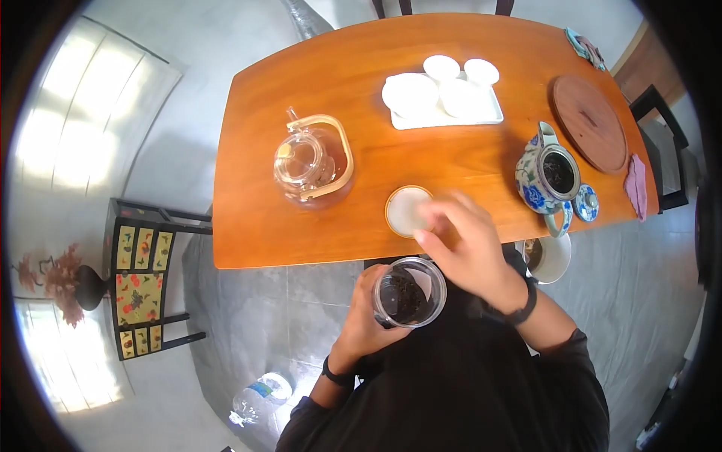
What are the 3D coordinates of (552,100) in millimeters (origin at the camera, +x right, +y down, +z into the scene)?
(396, -274, 299)

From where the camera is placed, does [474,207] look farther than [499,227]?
No

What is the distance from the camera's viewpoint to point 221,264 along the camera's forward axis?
460 millimetres

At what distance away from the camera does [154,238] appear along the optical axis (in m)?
0.827

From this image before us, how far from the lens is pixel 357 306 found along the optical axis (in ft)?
0.989

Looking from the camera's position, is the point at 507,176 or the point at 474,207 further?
the point at 507,176

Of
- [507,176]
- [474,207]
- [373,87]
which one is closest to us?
[474,207]

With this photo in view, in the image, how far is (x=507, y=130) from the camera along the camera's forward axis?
13.17 inches

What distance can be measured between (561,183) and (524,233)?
10.9 cm

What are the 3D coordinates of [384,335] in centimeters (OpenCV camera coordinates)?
(2.9, 14.5, 30.1)

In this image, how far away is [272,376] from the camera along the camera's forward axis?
1.223 metres

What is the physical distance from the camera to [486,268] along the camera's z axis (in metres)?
0.214

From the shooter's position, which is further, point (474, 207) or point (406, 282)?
point (406, 282)

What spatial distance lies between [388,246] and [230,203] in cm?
35.8

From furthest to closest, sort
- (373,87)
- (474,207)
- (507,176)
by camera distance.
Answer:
(373,87), (507,176), (474,207)

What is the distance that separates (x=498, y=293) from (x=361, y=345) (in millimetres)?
199

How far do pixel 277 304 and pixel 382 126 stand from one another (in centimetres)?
116.4

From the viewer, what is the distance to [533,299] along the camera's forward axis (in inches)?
8.65

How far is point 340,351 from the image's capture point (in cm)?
31.7

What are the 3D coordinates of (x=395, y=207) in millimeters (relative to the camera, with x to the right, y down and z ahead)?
(53, -40, 371)

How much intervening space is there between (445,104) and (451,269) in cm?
29.1

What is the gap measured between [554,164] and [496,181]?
112 millimetres

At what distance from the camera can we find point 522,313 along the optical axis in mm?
223
